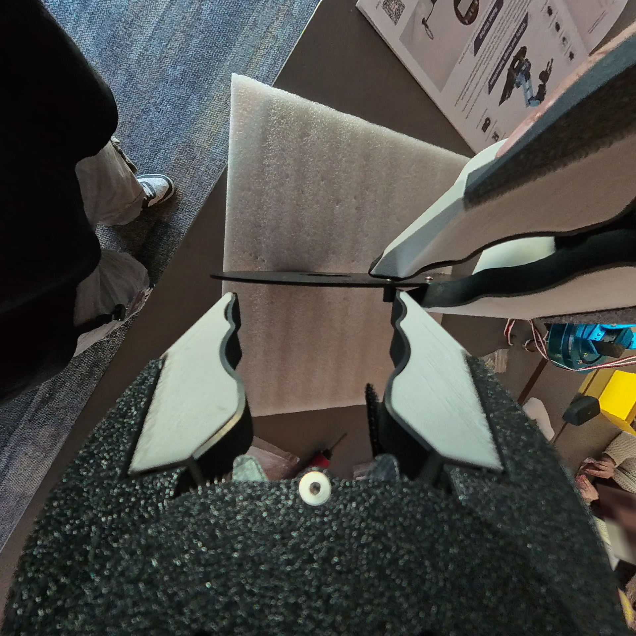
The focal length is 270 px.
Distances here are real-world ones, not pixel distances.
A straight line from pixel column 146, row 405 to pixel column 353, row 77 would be 32.3 cm long.
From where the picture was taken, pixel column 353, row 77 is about 25.5 cm away.
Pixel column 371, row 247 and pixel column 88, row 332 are 41.7 cm apart.
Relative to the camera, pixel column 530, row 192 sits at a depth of 7.9 cm.
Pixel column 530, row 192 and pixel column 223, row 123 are 137.0 cm apart.
